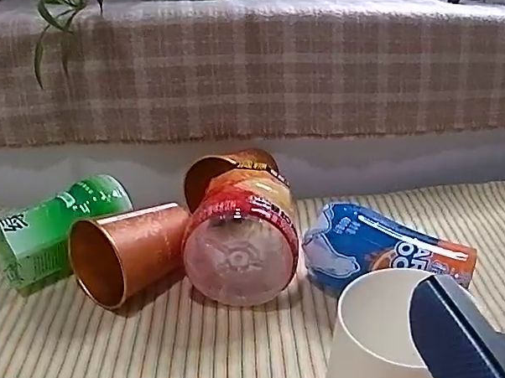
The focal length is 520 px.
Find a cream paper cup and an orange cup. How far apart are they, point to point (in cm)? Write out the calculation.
Cream paper cup: at (372, 375), depth ≈ 20.2 cm
Orange cup: at (129, 258), depth ≈ 35.6 cm
Gap in the image plane ≈ 12.7 cm
Depth gap = 35.6 - 20.2 = 15.4 cm
Straight-line distance = sqrt(gap in the image plane^2 + depth gap^2) = sqrt(12.7^2 + 15.4^2) = 20.0 cm
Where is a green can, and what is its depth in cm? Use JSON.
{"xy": [58, 233], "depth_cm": 39.1}
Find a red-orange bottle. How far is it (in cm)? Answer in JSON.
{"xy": [242, 237], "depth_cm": 35.1}
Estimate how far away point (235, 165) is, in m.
0.443
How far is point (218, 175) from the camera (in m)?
0.426
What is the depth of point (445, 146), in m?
0.531
